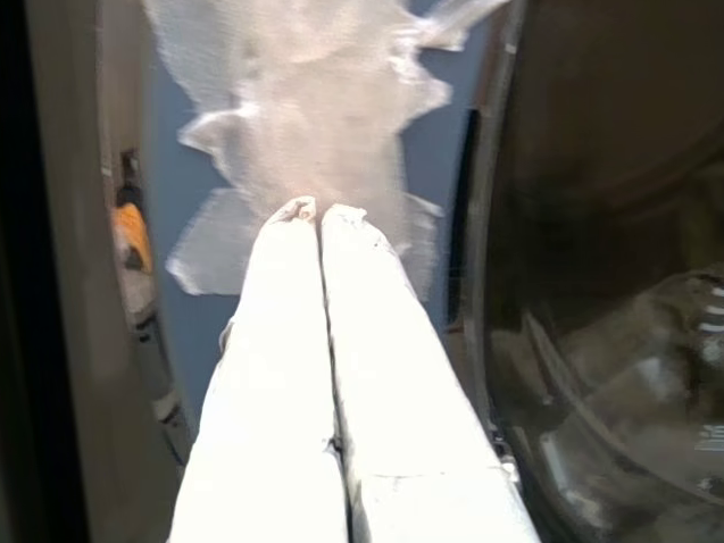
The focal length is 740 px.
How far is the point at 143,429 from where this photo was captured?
1.096 ft

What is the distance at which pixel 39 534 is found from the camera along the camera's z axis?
0.381 m

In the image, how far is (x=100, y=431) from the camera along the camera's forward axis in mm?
334

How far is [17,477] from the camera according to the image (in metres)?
0.360

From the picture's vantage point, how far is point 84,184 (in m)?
0.289
